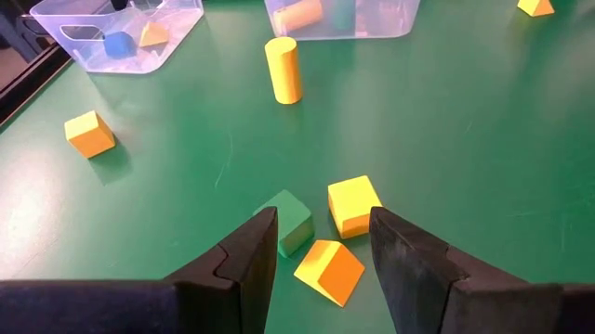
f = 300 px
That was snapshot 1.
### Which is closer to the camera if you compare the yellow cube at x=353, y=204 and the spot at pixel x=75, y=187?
yellow cube at x=353, y=204

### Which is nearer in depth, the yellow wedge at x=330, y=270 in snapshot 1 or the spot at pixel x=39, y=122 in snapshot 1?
yellow wedge at x=330, y=270 in snapshot 1

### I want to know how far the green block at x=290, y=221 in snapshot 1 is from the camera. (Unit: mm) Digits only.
200

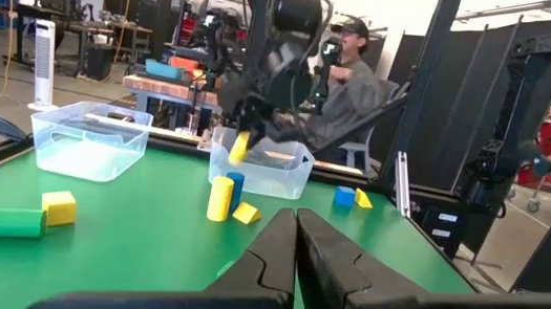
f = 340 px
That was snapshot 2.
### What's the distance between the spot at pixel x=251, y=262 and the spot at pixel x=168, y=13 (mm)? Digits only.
5111

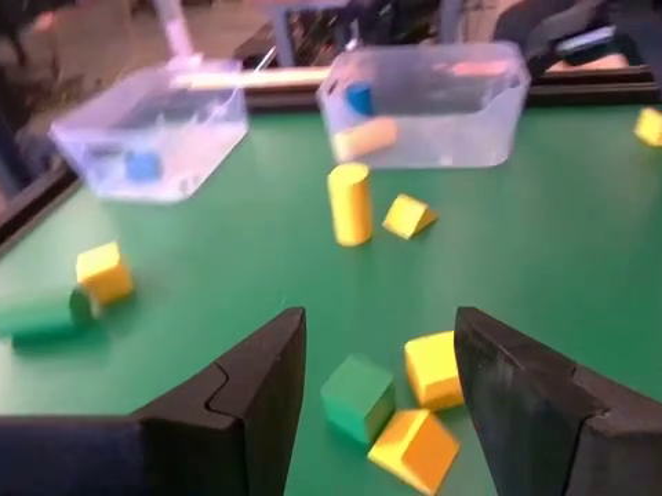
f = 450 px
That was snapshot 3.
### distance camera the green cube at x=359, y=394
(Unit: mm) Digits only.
235

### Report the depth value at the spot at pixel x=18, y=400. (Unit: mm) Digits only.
302

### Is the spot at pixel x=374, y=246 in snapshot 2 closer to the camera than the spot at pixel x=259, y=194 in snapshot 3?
nope

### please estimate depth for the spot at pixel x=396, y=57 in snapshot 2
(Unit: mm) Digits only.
3805

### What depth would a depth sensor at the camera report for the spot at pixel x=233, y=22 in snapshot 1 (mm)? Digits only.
451

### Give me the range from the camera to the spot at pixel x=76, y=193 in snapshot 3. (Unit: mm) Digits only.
519

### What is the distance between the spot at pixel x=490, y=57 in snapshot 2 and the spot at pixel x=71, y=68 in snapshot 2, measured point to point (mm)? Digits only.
4917

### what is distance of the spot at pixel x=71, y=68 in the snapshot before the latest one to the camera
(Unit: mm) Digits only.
4676

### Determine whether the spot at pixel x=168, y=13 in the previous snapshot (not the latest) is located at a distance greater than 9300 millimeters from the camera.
nope

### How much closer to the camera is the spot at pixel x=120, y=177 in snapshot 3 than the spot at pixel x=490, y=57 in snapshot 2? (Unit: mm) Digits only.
1922

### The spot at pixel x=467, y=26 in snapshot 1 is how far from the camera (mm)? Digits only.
374

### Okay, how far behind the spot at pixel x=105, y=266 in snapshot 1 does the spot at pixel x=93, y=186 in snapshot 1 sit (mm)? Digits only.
53

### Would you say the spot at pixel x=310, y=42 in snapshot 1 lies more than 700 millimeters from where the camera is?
nope

